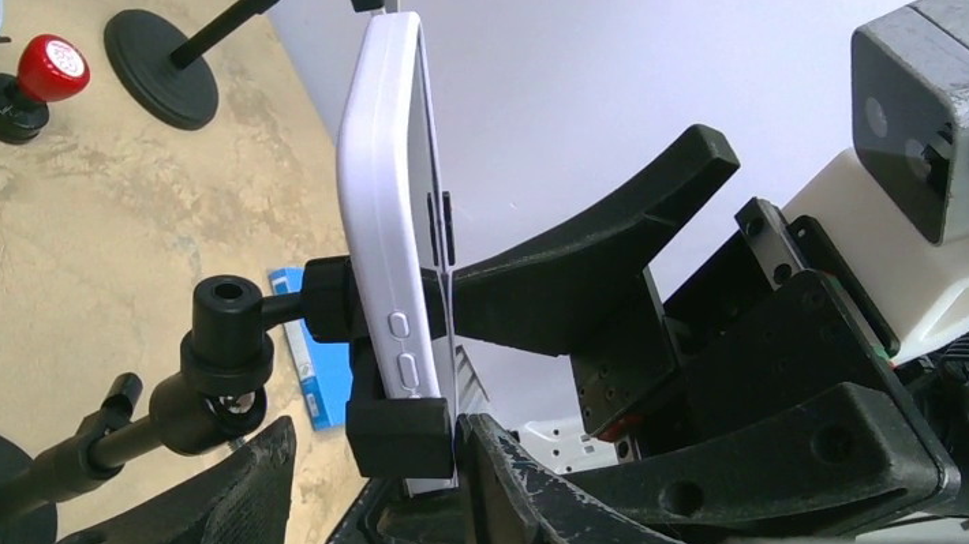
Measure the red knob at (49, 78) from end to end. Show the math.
Physical span ≈ 4.0 cm
Edge pixels: (38, 100), (67, 43)
Span in pixels = √((67 - 38)² + (100 - 43)²) = 64 px
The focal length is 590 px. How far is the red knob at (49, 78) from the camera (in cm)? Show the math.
Depth = focal length · physical span / span in pixels = 590 · 4.0 / 64 = 36.9 cm
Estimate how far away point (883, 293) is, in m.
0.141
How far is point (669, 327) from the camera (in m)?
0.194
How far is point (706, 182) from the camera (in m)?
0.178
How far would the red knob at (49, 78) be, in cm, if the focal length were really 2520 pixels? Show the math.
Depth = focal length · physical span / span in pixels = 2520 · 4.0 / 64 = 157.5 cm
